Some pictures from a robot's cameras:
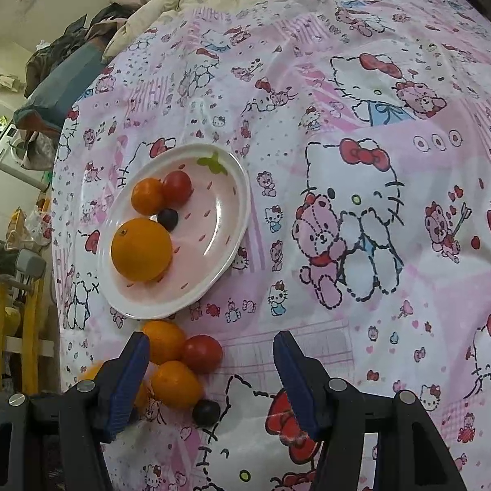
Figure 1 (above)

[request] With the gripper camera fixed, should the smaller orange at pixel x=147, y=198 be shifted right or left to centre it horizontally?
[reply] right
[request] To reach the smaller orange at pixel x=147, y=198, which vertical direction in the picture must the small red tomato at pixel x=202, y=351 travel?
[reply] up
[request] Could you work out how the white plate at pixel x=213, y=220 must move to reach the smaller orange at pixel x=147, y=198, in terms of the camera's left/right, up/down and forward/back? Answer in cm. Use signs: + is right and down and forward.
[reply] [-7.1, -3.0, 1.8]
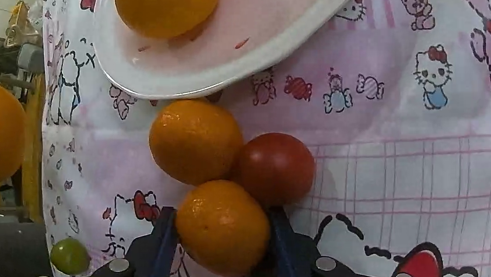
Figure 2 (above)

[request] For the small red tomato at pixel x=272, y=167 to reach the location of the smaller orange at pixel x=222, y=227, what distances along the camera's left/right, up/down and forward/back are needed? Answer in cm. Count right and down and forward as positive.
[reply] [-1.9, 2.1, -0.7]
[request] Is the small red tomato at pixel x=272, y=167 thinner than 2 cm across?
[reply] Nope
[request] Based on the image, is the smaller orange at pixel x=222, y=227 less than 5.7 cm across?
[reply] Yep
